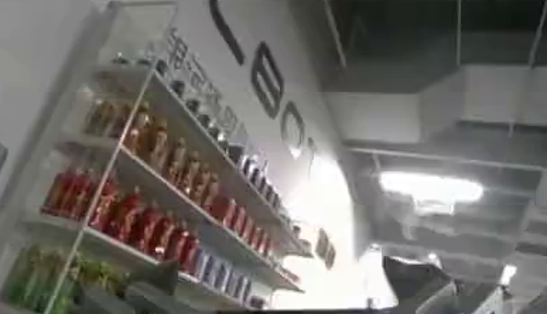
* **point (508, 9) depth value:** 4.34 meters
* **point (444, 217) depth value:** 7.07 meters
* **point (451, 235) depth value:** 7.37 meters
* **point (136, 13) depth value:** 2.13 meters
